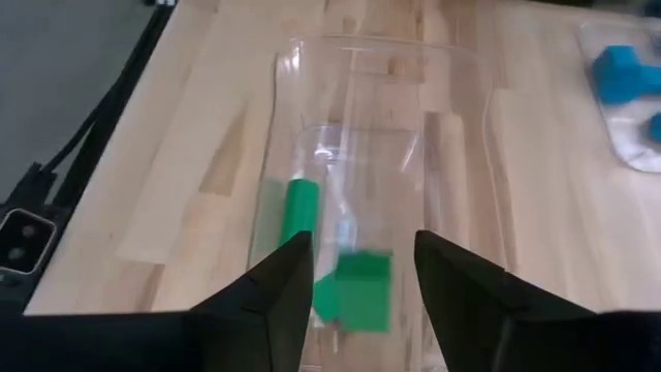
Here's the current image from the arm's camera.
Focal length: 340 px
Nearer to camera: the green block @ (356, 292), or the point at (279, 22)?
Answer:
The green block @ (356, 292).
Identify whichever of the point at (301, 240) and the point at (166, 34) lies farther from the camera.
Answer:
The point at (166, 34).
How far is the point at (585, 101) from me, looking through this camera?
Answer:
Approx. 40.3 centimetres.
